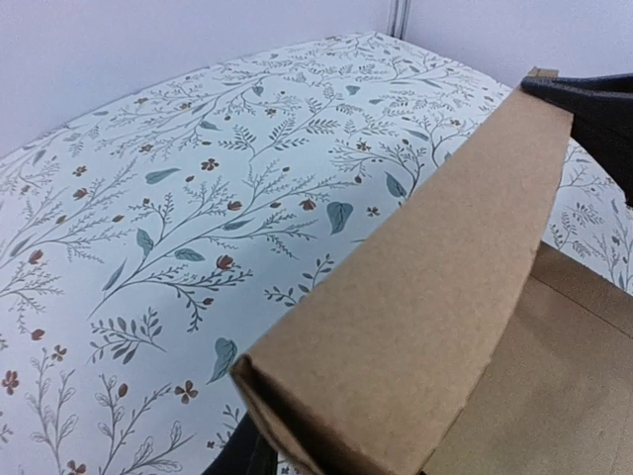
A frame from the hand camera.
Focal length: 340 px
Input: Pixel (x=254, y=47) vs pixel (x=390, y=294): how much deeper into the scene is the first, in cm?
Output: approx. 42.1 cm
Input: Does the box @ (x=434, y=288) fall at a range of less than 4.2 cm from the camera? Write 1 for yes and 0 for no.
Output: 0
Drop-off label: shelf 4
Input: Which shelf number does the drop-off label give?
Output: The label gives shelf 4.
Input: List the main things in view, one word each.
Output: Cardboard, gripper, fabric, wall
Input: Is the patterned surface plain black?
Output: No, it's a pale surface with a leaf and flower print.
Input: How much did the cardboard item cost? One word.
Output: Unknown
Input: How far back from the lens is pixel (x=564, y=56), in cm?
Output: approx. 40.5 cm
